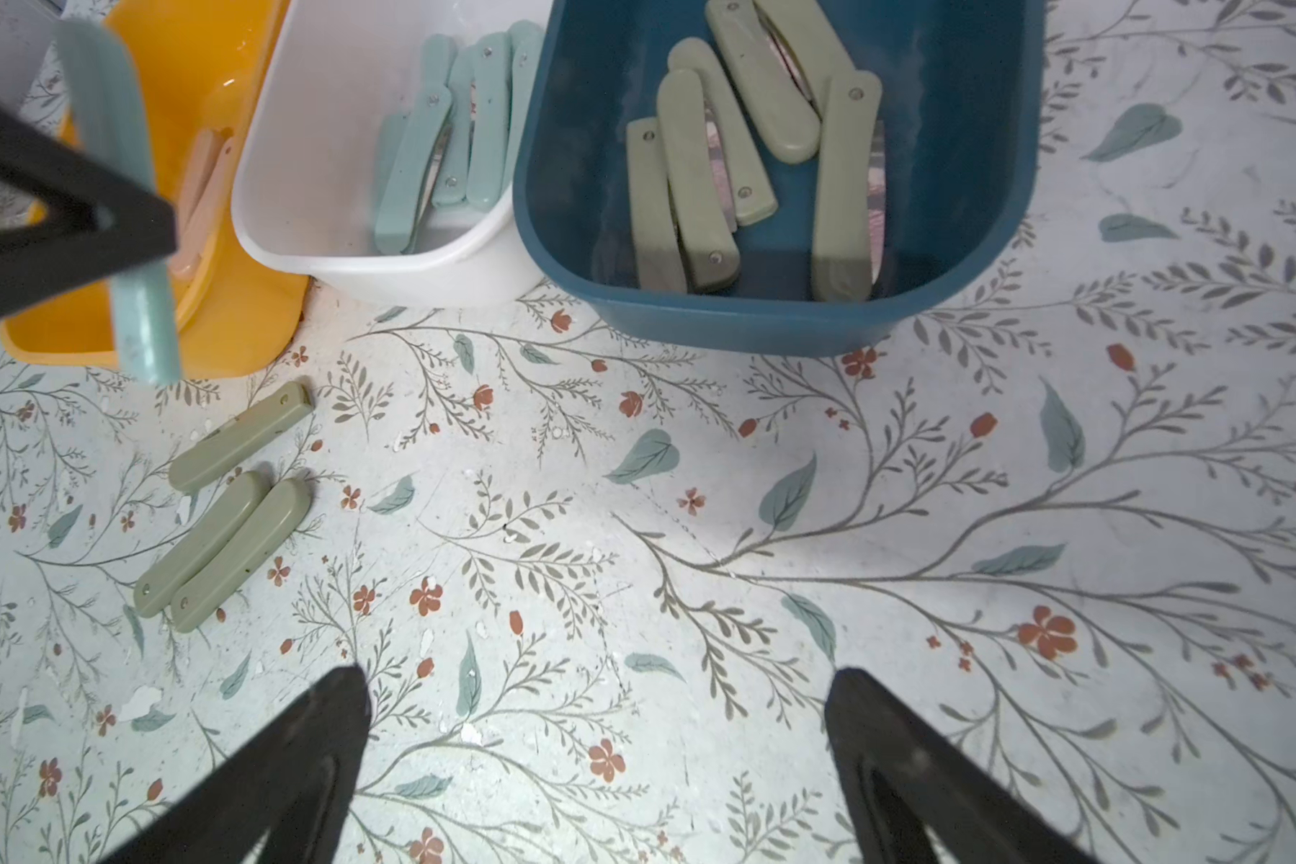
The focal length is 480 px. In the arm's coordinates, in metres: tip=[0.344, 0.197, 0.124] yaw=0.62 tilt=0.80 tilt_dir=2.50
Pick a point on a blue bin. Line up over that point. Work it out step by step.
Blue bin: at (952, 55)
Where the gripper would land: (681, 635)
Gap right in the picture ≈ 0.125 m
Gap up in the picture ≈ 0.216 m
Picture right, in the arm's axes = (cos(yaw), sin(yaw)) = (cos(0.62), sin(0.62)) = (0.814, 0.581)
Picture up, in the arm's axes = (-sin(yaw), cos(yaw)) = (-0.581, 0.814)
Move = gap right × picture right + gap up × picture up = 0.125 × (0.814, 0.581) + 0.216 × (-0.581, 0.814) = (-0.024, 0.248) m
Goal = tip + move = (0.344, 0.197) + (-0.024, 0.248) = (0.320, 0.445) m
Distance to move = √((-0.024)² + 0.248²) = 0.249 m
Lined up before moving (within 0.02 m)? 0.249 ≥ 0.02, so no
